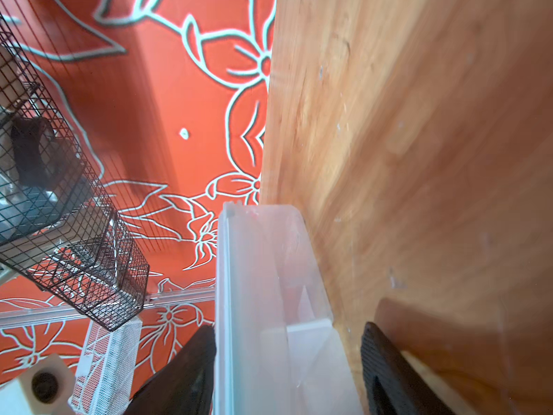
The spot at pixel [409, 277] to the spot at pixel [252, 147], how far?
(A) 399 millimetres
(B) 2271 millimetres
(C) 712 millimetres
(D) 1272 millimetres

(A) 399 millimetres

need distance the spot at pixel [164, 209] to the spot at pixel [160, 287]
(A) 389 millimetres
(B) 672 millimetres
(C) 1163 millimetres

(A) 389 millimetres

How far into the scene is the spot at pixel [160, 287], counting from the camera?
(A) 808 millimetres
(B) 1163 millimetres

(A) 808 millimetres

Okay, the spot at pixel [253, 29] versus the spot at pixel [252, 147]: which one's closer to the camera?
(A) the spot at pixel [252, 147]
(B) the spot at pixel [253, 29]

(B) the spot at pixel [253, 29]

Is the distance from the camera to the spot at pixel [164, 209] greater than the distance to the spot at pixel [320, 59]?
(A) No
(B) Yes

(B) Yes

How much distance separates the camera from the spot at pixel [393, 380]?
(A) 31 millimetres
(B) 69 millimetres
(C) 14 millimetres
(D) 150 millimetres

(B) 69 millimetres

